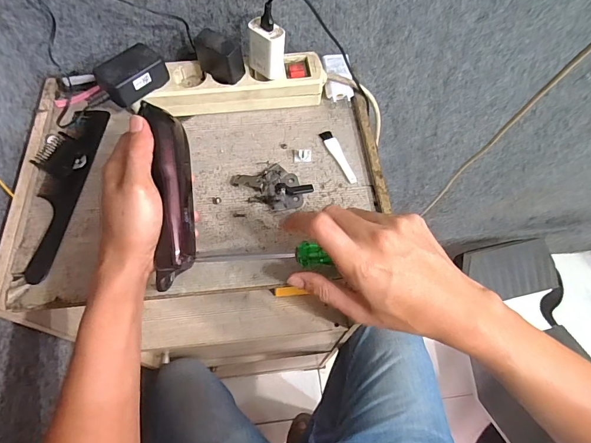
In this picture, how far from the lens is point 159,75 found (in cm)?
41.6

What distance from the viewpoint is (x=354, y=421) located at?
1.987ft

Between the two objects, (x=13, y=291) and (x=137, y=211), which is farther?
(x=13, y=291)

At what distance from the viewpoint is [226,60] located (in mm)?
404

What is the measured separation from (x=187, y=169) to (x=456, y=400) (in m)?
1.09

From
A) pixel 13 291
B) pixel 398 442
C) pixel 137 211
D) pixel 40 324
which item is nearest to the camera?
pixel 137 211

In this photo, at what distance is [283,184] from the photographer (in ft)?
1.33

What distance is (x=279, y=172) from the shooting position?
1.378 feet

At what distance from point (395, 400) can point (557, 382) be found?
35.3 cm

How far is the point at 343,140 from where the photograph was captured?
17.56 inches

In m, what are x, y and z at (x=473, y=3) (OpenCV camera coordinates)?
(0.215, -0.263, 0.447)

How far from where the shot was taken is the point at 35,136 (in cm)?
43.1

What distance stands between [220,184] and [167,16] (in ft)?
0.66

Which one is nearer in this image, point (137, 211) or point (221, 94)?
point (137, 211)

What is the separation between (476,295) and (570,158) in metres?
0.68

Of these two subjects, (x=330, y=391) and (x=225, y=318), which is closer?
(x=225, y=318)

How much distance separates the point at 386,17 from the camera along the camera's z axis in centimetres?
45.4

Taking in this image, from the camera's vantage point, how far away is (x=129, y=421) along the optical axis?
1.051ft

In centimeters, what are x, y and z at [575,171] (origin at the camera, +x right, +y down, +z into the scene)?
(62.3, -11.0, 82.3)

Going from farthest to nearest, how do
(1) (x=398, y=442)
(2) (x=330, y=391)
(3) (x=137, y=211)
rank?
1. (2) (x=330, y=391)
2. (1) (x=398, y=442)
3. (3) (x=137, y=211)

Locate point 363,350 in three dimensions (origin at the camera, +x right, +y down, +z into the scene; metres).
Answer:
(0.129, 0.245, 0.701)

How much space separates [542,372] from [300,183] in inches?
11.11

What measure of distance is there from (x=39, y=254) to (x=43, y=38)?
0.819 ft
